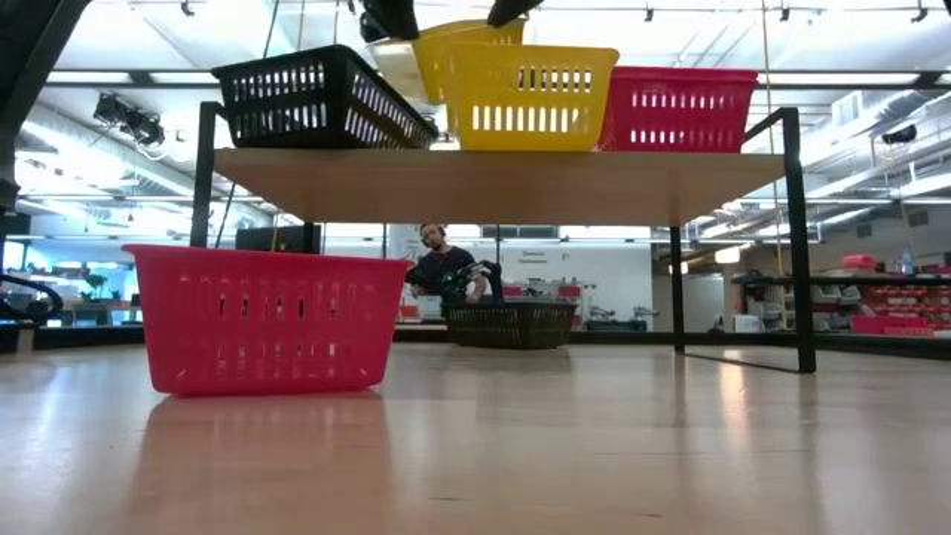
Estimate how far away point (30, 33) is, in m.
0.399
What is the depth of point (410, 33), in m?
0.512
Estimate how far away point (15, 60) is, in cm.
39.4
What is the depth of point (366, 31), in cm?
58.3
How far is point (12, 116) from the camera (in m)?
0.409
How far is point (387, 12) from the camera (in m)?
0.506
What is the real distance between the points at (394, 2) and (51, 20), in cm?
29.8
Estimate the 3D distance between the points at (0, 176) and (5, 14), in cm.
13.1
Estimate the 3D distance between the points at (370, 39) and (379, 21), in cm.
7.3
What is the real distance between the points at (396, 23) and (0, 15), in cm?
32.8
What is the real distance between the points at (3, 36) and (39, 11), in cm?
3.4
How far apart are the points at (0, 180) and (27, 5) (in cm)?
14.7
